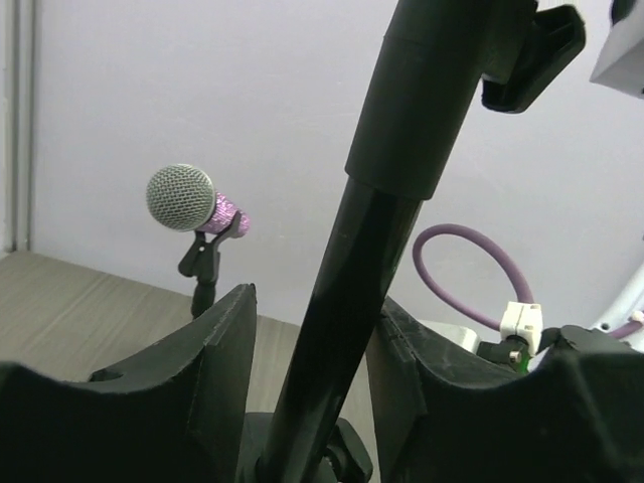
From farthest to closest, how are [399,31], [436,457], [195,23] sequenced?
[195,23]
[399,31]
[436,457]

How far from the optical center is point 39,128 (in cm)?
63.6

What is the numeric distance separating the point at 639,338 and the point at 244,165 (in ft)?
1.688

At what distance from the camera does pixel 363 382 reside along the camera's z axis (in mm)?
630

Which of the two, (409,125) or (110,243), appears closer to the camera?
(409,125)

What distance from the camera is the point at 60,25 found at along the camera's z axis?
23.06 inches

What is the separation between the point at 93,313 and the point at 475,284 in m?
0.585

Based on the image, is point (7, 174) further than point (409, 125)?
Yes

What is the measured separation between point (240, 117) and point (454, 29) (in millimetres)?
572

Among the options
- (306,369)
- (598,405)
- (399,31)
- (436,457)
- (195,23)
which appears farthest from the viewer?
(195,23)

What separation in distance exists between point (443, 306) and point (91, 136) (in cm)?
61.8

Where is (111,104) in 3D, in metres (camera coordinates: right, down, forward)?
(-0.306, -0.199, 0.621)

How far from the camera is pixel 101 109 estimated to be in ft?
2.048

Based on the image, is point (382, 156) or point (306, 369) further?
point (306, 369)

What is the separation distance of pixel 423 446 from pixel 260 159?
60.7cm

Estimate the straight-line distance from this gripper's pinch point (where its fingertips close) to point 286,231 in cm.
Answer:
53.7

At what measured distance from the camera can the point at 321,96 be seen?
61.0 cm

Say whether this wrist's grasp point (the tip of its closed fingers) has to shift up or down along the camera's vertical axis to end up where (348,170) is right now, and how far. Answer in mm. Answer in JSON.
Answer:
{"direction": "up", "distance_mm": 36}

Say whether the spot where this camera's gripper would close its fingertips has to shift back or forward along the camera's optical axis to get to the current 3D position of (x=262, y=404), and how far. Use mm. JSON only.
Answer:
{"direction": "forward", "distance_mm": 389}

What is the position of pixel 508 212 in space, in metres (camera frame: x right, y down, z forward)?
(0.281, -0.043, 0.658)

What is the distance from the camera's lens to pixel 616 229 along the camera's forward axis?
0.655 m

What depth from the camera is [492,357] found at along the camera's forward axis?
19.2 cm

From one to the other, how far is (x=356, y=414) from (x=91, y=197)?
1.688ft

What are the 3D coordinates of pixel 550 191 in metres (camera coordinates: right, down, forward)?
(0.335, -0.073, 0.640)

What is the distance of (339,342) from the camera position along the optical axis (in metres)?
0.114

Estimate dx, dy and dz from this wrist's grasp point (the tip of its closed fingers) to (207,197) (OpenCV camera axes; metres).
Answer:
(-0.081, -0.052, 0.177)

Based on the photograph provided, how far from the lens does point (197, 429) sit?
74mm
